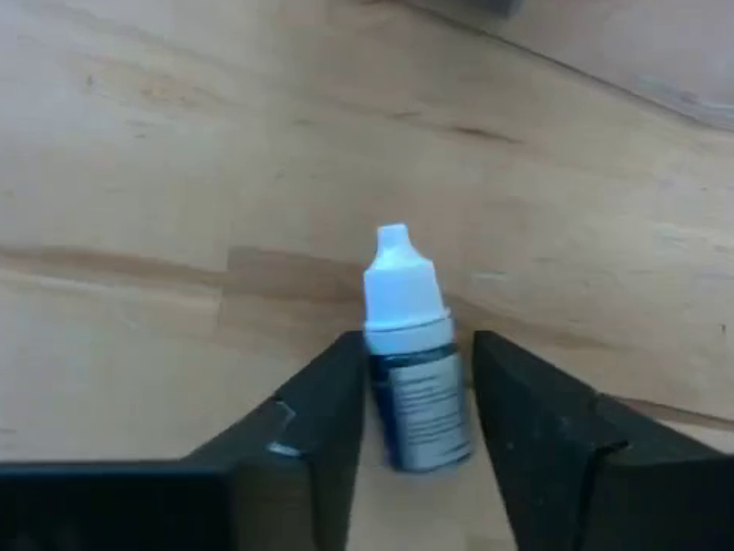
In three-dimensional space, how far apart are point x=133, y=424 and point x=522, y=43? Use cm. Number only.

12.0

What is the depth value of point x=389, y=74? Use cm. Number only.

10.7

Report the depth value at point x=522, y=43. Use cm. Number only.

10.5

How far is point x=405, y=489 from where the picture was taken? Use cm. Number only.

11.0

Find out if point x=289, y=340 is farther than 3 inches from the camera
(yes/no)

yes

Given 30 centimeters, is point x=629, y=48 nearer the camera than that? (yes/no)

yes

